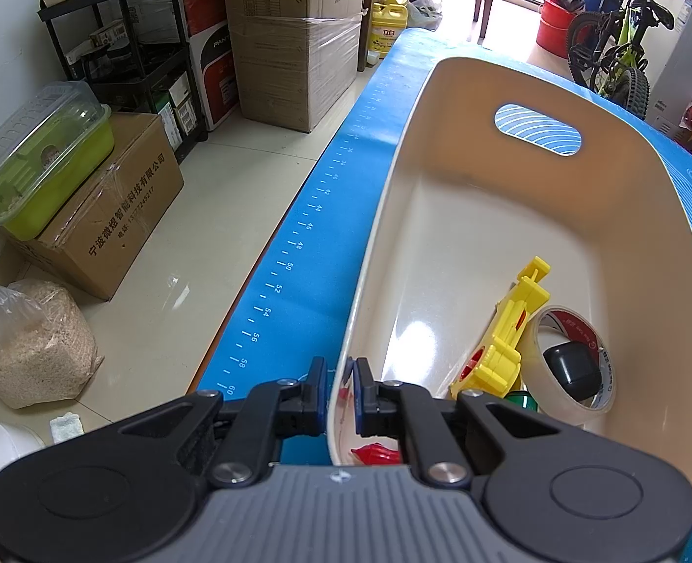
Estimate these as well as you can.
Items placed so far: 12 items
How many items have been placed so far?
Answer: 12 items
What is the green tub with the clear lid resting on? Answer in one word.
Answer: Box
What's the length of the vector from the yellow toy at pixel (512, 331) to the cream plastic basket at pixel (439, 233) in millimetres?
Answer: 112 mm
From this vantage point, how far off is the yellow toy at pixel (512, 331) in millimetres?
Answer: 195 mm
Checking: how far is the cream plastic basket at pixel (439, 233) from my camera right now in millimetres?
Answer: 282 mm
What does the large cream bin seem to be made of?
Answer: It seems to be made of smooth, glossy plastic.
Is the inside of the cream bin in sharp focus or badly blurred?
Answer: In sharp focus
